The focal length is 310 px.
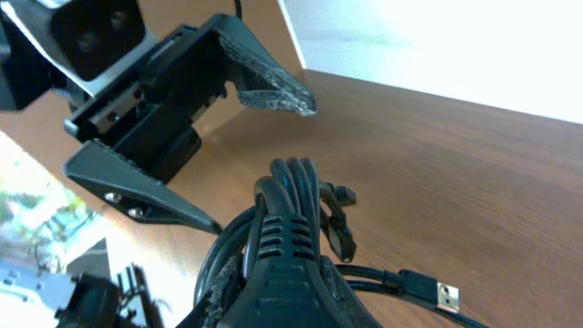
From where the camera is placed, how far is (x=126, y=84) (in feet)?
0.58

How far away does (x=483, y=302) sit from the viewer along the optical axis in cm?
36.8

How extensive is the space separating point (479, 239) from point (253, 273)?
44.7 centimetres

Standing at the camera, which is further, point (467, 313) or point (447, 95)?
point (447, 95)

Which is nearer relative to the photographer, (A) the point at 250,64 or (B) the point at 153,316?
(A) the point at 250,64

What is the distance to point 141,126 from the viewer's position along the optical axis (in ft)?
0.61

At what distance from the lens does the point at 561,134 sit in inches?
19.86

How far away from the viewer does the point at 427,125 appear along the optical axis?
644 mm

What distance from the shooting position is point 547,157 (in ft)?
1.58

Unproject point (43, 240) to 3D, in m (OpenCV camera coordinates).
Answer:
(-1.800, 0.553, 2.178)

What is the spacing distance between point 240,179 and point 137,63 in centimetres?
57.4

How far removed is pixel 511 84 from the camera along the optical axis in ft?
1.83

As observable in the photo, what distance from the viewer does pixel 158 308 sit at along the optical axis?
0.54 meters

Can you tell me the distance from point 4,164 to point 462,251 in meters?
2.60

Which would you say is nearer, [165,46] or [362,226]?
[165,46]

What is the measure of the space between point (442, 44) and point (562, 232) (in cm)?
40.5

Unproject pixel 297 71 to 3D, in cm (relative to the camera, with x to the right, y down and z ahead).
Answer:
(2.2, -33.6, 111.1)

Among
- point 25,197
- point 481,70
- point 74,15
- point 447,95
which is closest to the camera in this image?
point 74,15

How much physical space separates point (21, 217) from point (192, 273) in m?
2.30

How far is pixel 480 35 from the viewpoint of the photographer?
21.60 inches

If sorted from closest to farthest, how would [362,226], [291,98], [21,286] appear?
[291,98]
[21,286]
[362,226]

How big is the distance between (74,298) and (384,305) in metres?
0.40

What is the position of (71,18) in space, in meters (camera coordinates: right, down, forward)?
(-0.091, -0.060, 0.123)
